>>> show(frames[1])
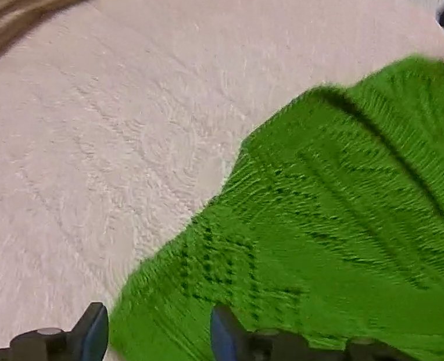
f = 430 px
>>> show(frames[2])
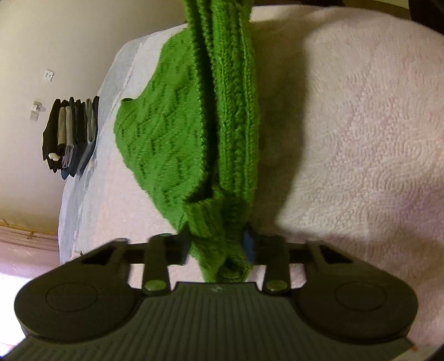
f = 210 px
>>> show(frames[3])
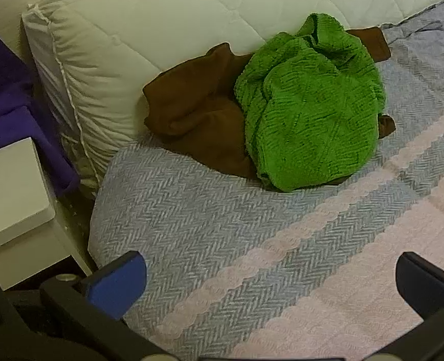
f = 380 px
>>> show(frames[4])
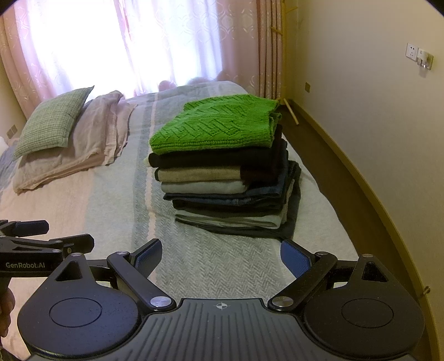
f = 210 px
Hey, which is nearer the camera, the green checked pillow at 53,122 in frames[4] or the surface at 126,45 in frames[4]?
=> green checked pillow at 53,122 in frames[4]
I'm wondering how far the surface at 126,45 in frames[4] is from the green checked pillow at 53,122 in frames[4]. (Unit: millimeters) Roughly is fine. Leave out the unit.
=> 1025
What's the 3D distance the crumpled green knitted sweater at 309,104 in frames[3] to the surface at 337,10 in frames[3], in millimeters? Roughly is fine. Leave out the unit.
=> 322
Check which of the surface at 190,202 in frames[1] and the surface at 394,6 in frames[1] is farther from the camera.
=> surface at 394,6 in frames[1]
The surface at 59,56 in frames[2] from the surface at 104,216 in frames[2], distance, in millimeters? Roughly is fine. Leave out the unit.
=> 1408
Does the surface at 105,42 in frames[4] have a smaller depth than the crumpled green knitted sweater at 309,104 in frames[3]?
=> No
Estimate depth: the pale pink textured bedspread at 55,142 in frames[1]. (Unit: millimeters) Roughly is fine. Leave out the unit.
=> 293
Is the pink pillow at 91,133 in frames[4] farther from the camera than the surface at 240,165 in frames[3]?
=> Yes
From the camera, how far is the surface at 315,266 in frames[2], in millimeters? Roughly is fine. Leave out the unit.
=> 70
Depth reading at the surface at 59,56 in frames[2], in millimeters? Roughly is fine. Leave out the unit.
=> 972
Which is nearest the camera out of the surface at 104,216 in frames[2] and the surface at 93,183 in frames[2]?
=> surface at 104,216 in frames[2]
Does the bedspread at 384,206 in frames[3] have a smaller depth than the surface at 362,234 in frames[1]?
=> No
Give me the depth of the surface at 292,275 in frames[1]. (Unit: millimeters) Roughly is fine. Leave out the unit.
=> 197
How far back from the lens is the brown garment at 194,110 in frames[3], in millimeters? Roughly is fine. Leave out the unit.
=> 621
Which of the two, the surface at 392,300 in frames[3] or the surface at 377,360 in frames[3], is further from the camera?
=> surface at 392,300 in frames[3]
